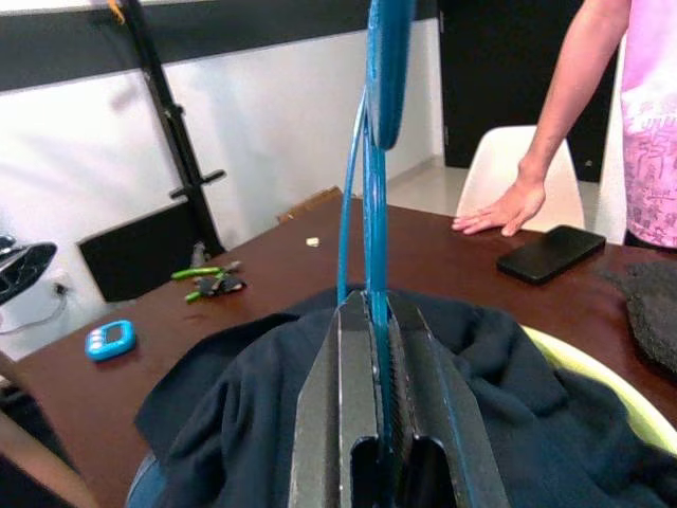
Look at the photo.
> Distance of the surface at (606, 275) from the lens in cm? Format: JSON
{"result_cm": 54.7}
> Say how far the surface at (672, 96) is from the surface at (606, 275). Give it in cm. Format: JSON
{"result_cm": 28.1}
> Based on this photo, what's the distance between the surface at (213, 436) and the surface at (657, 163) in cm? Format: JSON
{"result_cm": 70.5}
